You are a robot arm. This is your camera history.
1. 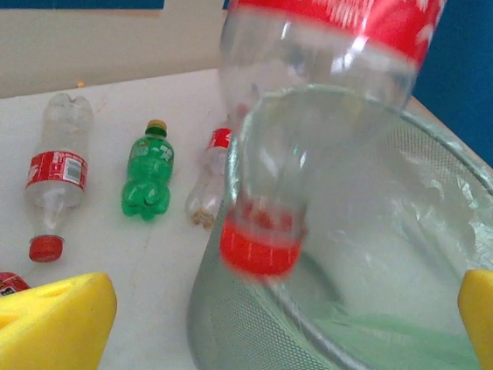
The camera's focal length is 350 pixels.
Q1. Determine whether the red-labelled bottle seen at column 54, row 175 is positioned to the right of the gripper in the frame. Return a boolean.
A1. False

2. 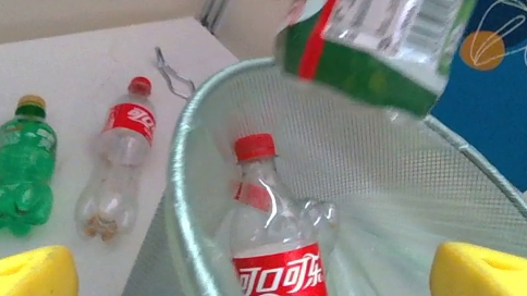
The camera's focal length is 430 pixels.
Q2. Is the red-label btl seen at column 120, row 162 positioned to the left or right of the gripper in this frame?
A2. left

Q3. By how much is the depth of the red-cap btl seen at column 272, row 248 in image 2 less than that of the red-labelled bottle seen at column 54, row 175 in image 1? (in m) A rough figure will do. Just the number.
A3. 0.11

